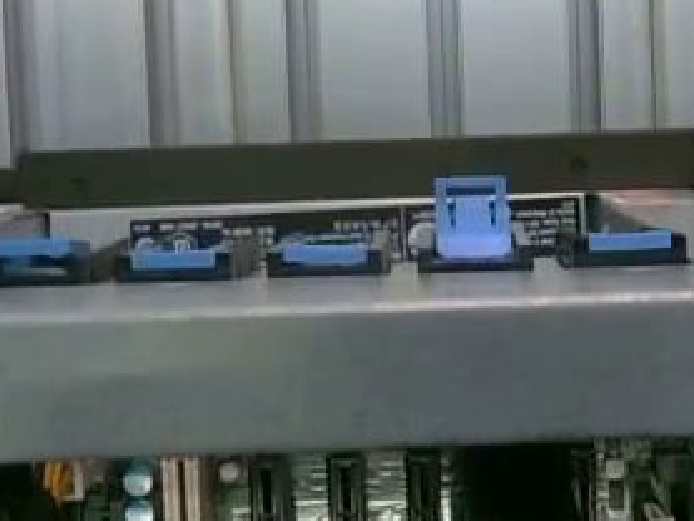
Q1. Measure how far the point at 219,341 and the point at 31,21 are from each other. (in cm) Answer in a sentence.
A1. That's roughly 19.8 centimetres.

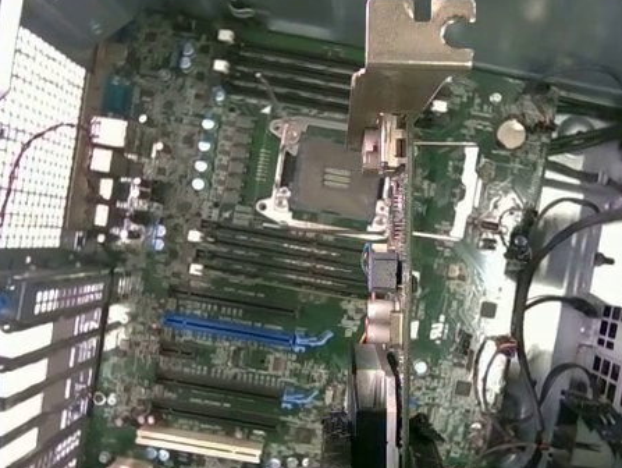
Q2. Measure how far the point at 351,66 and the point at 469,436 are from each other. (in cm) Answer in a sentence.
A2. That's roughly 27.2 centimetres.

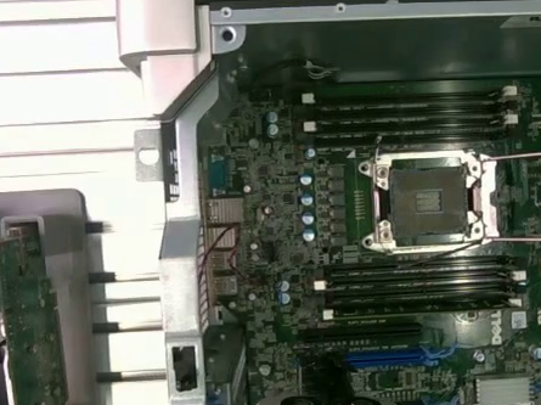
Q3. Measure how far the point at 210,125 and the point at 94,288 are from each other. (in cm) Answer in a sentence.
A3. That's roughly 18.5 centimetres.

